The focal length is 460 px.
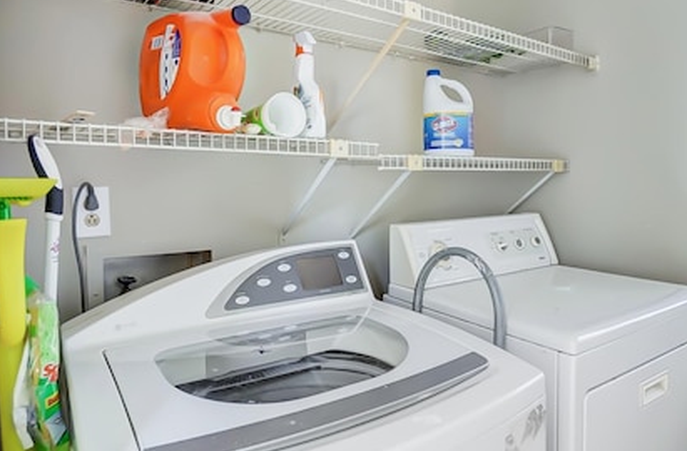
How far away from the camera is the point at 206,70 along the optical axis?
1.23 meters

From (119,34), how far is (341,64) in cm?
85

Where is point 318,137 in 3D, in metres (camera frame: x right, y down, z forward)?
(-0.08, -0.28, 1.44)

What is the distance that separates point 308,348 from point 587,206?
150 cm

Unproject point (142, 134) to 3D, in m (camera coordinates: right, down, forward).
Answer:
(-0.51, -0.24, 1.20)

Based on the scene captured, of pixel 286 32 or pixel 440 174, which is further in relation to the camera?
pixel 440 174

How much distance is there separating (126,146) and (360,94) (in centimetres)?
109

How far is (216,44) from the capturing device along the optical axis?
123cm

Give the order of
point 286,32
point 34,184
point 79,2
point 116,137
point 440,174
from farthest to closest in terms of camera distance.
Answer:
point 440,174 → point 286,32 → point 79,2 → point 116,137 → point 34,184

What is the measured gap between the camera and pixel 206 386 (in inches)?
47.8

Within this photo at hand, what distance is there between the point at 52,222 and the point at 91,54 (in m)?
0.67

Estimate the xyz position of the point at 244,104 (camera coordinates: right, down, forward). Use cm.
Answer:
(-36, -46, 172)

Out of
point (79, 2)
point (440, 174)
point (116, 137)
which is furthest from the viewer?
point (440, 174)

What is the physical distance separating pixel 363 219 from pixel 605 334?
41.5 inches

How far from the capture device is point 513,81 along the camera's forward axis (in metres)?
2.36

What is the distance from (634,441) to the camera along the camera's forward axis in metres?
1.36

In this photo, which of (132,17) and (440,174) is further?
(440,174)

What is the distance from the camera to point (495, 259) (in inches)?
75.4

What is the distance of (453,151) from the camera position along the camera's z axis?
5.81ft

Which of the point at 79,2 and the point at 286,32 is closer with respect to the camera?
the point at 79,2

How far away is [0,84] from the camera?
133cm

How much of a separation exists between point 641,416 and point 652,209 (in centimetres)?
91

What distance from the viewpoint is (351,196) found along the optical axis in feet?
6.54
